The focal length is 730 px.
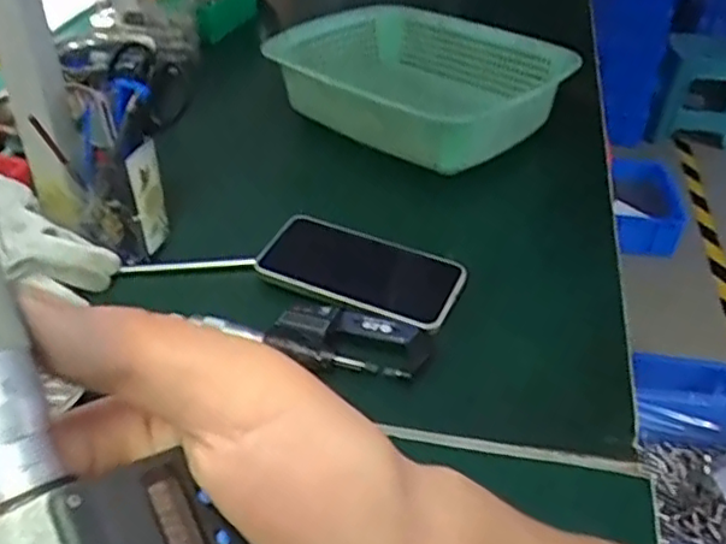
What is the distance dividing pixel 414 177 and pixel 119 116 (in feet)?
0.930

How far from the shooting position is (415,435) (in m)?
0.450

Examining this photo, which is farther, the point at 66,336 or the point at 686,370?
the point at 686,370

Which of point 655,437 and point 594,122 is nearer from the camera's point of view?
point 594,122

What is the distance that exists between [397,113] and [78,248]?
0.286 metres

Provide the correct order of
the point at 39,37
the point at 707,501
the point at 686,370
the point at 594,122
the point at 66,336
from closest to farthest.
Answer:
the point at 66,336 → the point at 39,37 → the point at 594,122 → the point at 707,501 → the point at 686,370

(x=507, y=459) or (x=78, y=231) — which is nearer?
(x=507, y=459)

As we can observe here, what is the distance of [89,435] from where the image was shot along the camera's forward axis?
15.8 centimetres

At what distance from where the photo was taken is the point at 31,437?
13.3 centimetres

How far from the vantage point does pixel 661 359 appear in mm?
1344

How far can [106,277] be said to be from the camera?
0.555 metres

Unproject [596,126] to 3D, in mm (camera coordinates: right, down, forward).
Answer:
(237, -147, 743)

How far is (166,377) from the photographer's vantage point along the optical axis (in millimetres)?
150

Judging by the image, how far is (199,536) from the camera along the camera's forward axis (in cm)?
15.1

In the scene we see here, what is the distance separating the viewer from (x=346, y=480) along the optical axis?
15.4cm

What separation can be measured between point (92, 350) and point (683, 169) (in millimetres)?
1900

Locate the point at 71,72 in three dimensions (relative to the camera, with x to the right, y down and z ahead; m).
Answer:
(-0.293, -0.200, 0.734)

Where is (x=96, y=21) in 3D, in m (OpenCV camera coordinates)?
(-0.325, -0.307, 0.894)

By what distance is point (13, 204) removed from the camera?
548 mm

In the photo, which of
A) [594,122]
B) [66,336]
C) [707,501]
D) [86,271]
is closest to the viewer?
[66,336]

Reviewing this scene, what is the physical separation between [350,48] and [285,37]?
0.084m

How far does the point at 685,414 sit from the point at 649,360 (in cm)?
30.5

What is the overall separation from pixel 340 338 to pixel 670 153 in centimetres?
159.8
